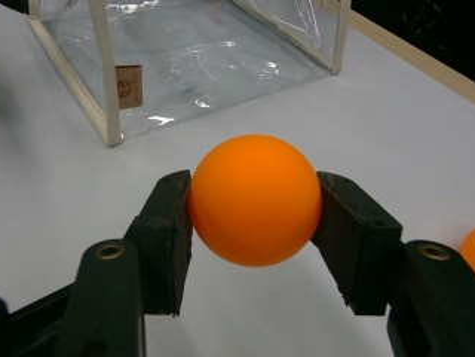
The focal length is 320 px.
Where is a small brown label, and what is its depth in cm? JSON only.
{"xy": [128, 72], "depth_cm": 20.7}
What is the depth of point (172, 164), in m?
0.232
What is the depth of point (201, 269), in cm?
18.4
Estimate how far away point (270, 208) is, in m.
0.070
